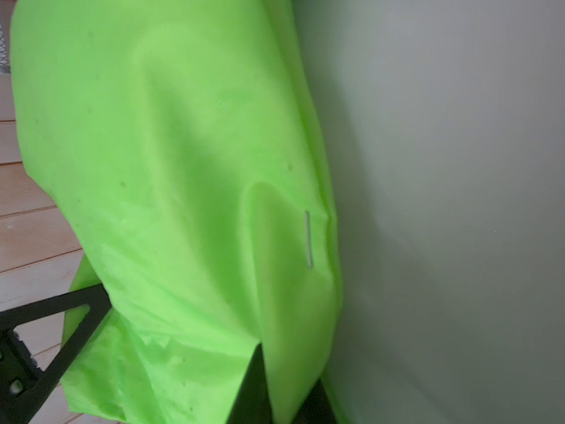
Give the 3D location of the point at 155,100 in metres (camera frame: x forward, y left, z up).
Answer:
(0.076, 0.033, 0.027)

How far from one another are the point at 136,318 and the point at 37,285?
40.2 centimetres

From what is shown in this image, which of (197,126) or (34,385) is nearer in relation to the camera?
(197,126)

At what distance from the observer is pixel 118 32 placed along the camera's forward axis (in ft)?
0.250

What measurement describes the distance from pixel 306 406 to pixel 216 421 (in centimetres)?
2.1

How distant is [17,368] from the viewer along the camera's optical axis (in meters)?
0.164

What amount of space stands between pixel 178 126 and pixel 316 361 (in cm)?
6.7

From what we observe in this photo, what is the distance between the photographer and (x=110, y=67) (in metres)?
0.084

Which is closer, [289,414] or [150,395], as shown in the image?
[289,414]

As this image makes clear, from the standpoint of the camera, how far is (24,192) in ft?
1.337

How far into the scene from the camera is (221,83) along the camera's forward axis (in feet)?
0.215

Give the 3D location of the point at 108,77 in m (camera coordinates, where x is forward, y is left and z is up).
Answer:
(0.086, 0.051, 0.037)

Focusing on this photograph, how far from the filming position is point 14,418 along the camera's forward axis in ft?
0.516

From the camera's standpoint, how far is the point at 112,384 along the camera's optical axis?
195 millimetres

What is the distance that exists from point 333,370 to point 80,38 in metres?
0.193

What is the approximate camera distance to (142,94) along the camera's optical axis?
7.7 centimetres

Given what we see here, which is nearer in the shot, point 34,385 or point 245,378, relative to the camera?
point 245,378

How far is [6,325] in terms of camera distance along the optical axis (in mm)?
166

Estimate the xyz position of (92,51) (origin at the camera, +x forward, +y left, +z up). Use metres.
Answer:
(0.088, 0.057, 0.045)

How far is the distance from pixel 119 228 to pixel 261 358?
0.270ft

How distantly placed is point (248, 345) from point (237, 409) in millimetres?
37
